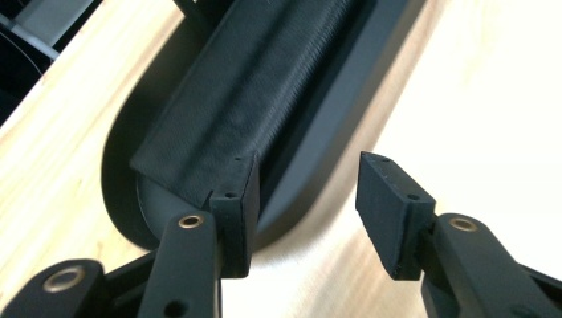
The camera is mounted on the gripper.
depth to the oval tray at (125, 199) (m): 0.189
lens-to-point (552, 171) distance (m): 0.129
far object point (179, 74) vs point (219, 110): point (179, 74)
depth at point (308, 118) (m): 0.174
point (516, 113) depth from viewpoint (m): 0.143
measured depth of point (231, 25) (m): 0.212
